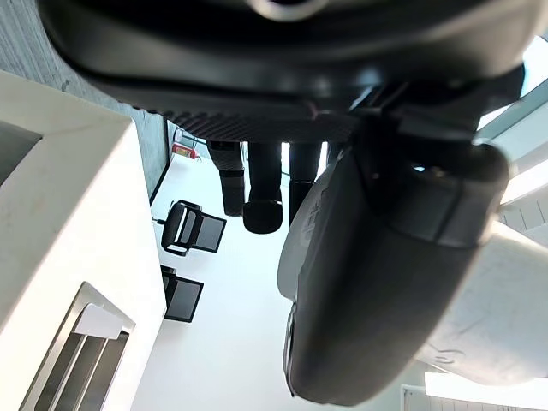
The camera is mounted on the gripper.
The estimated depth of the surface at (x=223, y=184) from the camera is 160 millimeters.
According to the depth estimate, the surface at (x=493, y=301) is 89 millimeters from the camera.
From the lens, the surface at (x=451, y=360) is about 96 millimeters away.
